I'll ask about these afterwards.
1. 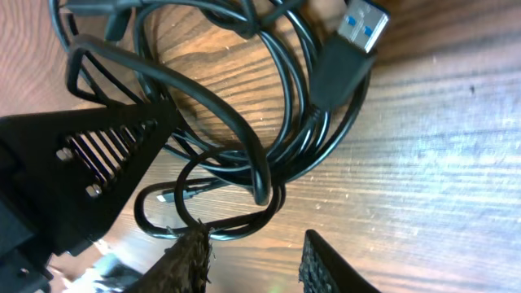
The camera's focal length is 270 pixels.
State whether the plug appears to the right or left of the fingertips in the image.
right
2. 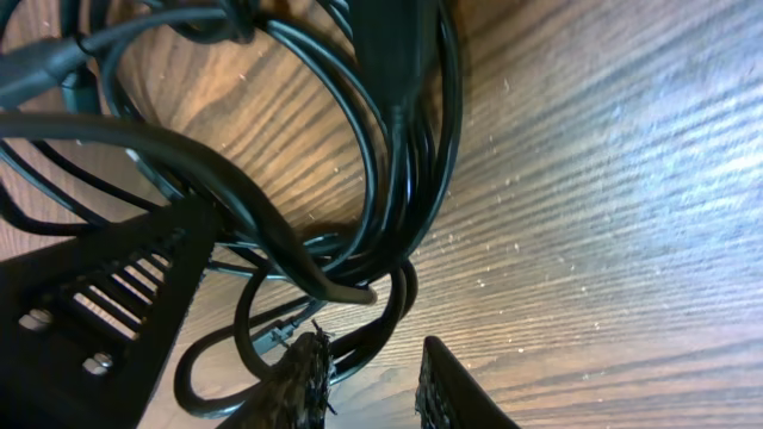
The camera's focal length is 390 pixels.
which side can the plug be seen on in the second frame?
left
